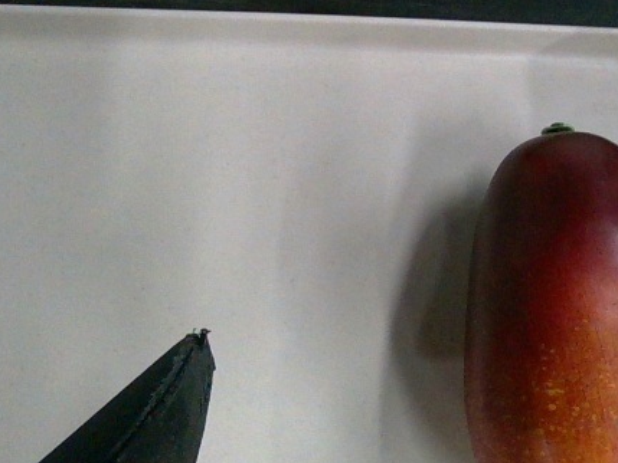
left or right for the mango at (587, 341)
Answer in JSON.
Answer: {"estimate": "right"}
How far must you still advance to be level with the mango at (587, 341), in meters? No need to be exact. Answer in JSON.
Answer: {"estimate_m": 0.02}
